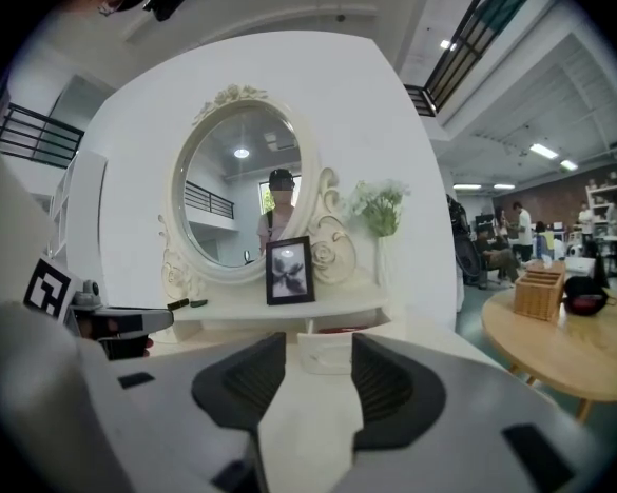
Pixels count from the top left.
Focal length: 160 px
camera-nearest of pixel (288,242) and pixel (252,204) - Pixel (288,242).
Euclidean distance pixel (222,278) to pixel (291,218) - 0.264 metres.
front-most of pixel (222,278), pixel (381,183) - Pixel (381,183).
which nearer pixel (371,111) vs pixel (187,344) - Pixel (187,344).
depth at pixel (291,218) - 0.409 metres.
